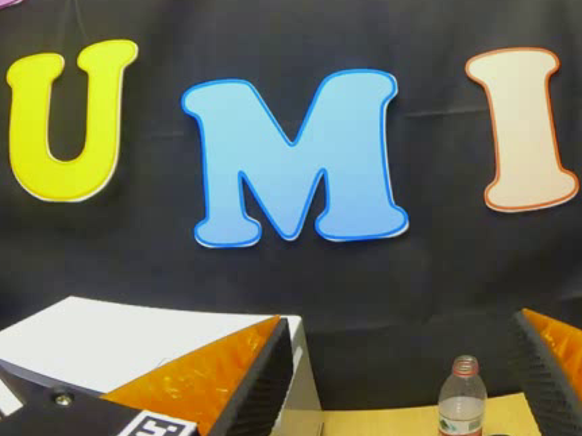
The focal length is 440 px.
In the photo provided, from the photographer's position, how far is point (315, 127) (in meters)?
0.65

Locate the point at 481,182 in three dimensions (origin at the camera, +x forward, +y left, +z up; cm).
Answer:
(62.8, -29.8, 5.7)

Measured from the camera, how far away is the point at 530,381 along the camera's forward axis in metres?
0.12

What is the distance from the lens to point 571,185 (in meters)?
0.59

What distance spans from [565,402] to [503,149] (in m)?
0.61

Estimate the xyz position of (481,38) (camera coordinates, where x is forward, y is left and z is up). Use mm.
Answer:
(591, -303, 328)

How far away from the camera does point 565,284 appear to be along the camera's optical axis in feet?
2.02

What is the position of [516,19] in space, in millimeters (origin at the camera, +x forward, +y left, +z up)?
(571, -367, 370)

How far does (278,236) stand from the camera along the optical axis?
683mm

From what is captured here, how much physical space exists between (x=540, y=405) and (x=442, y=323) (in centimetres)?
59.6

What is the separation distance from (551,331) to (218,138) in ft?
2.01

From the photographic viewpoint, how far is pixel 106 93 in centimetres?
66.4

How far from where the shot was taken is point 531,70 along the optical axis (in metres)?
0.58

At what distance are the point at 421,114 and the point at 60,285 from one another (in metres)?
0.74

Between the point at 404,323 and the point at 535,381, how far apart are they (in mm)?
582

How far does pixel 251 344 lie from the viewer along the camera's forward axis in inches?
5.57

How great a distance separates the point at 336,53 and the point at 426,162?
24.3cm

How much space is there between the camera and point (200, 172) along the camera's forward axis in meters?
0.68
